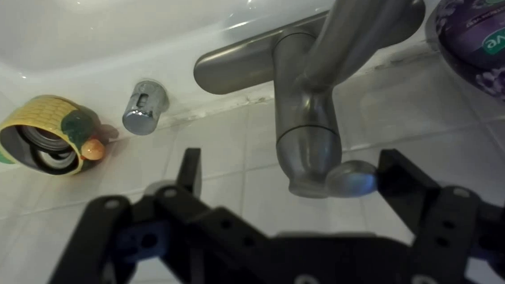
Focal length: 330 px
The physical length of the chrome cap comes to roughly 7.4 cm.
From the image, the width of the chrome cap is estimated at 4.1 cm.
The camera sees the purple patterned bottle at a depth of 26.9 cm.
The Euclidean distance from the purple patterned bottle at pixel (x=478, y=29) to the chrome cap at pixel (x=144, y=107) measures 33.1 cm.
